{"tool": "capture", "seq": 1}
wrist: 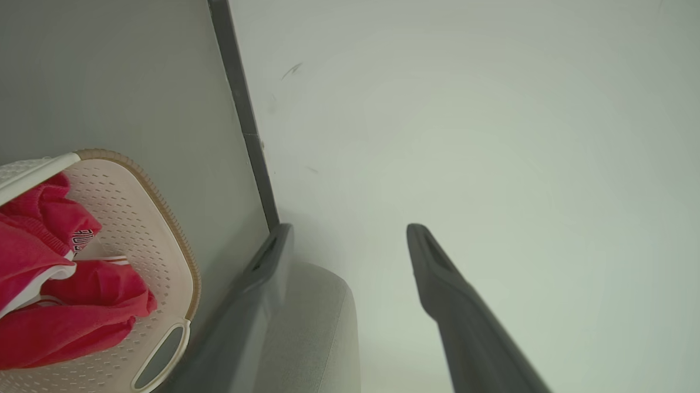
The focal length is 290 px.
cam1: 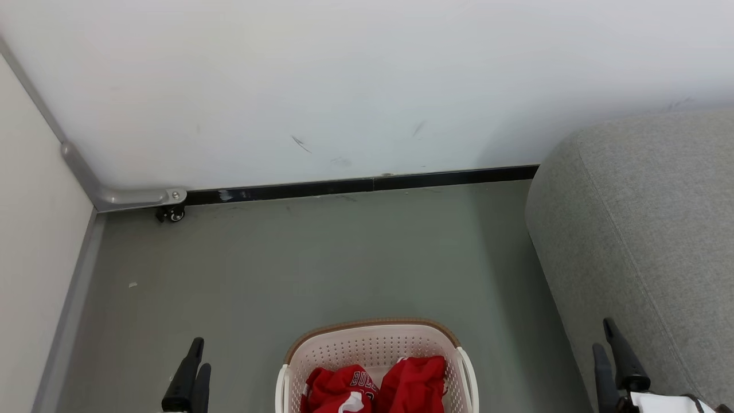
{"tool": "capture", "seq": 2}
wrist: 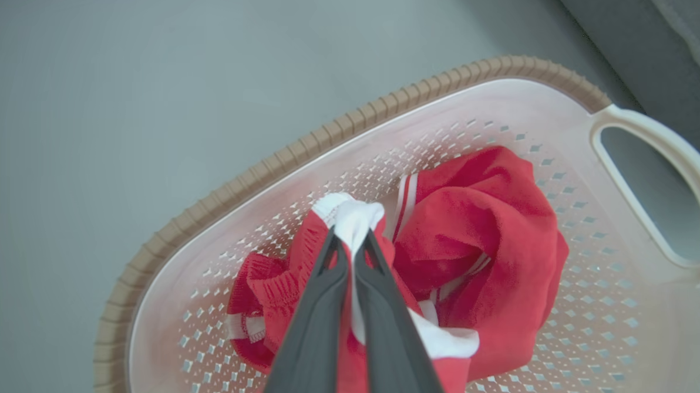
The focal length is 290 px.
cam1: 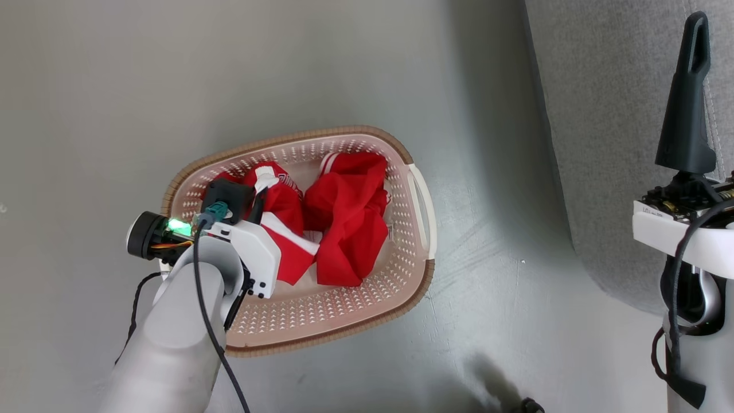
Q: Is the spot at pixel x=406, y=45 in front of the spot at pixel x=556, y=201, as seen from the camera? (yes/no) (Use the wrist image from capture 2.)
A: no
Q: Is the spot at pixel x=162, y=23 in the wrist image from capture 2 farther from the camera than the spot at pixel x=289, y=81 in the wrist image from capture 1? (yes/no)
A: no
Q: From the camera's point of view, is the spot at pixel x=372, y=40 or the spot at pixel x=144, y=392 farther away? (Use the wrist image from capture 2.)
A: spot at pixel x=372, y=40
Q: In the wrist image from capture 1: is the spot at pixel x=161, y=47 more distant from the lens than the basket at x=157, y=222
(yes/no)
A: yes
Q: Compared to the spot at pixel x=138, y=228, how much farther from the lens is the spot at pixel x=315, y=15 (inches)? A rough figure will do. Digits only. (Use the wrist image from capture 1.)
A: 10
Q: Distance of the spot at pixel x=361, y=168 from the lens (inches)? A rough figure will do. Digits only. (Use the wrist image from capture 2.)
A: 8
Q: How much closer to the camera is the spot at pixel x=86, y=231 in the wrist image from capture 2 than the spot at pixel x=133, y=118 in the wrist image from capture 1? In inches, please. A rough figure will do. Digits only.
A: 9
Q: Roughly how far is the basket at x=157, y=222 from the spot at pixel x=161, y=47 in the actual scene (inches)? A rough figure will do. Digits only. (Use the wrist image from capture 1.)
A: 15
